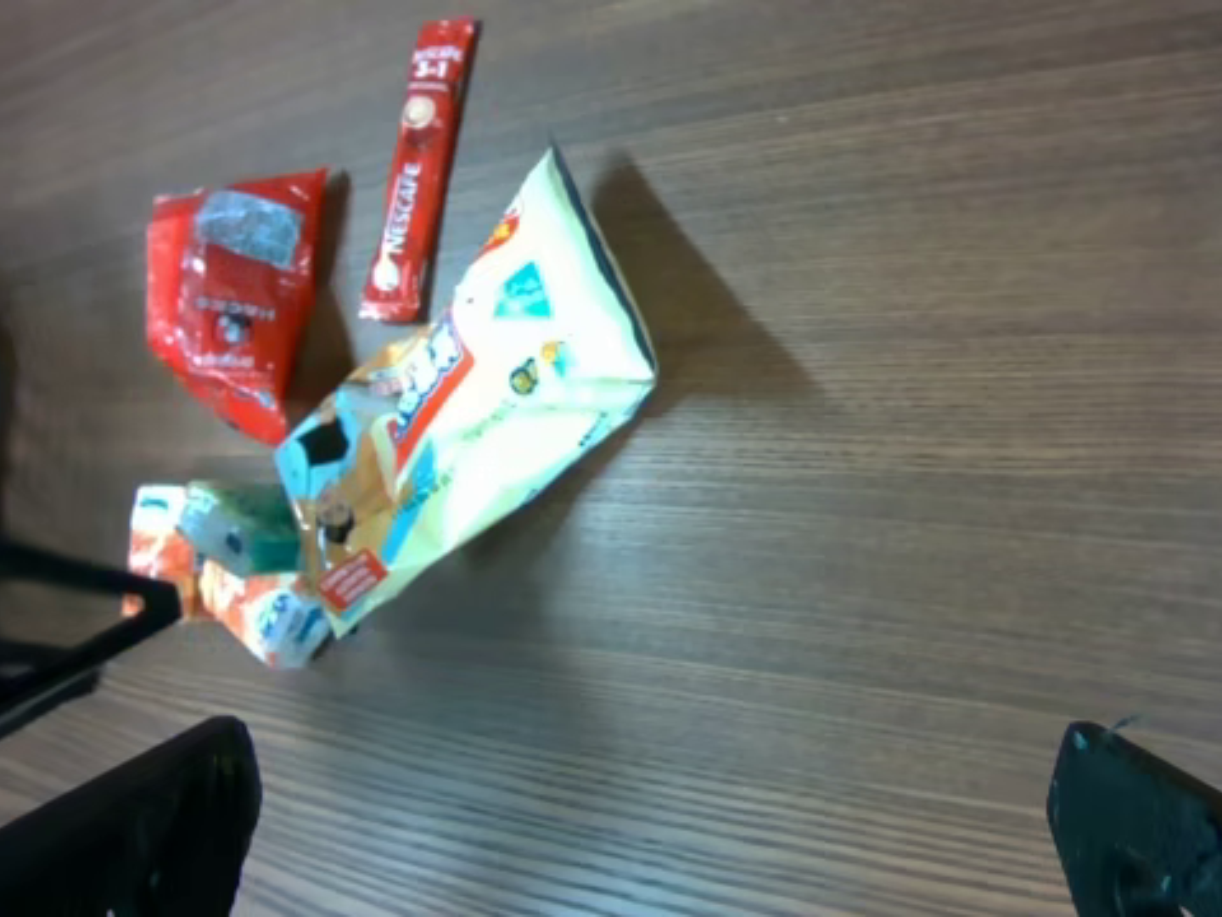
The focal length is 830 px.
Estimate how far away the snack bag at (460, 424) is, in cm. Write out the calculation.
Physical size ≈ 18.2 cm
Edge pixels: (316, 583), (610, 261)
Size in pixels = √((610 - 316)² + (583 - 261)²) = 436 px
Distance = focal length × physical size / size in pixels = 830 × 18.2 / 436 = 34.6 cm
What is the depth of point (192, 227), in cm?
40.4
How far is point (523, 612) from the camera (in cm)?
37.9
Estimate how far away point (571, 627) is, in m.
0.368
